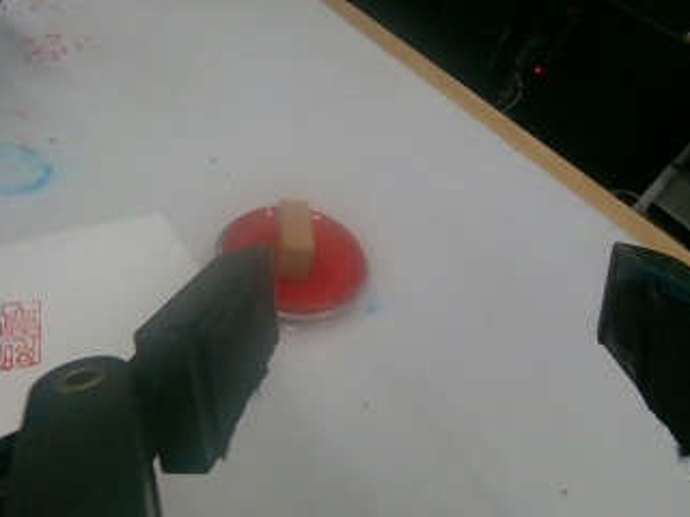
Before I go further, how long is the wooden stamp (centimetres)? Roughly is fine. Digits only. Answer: 4
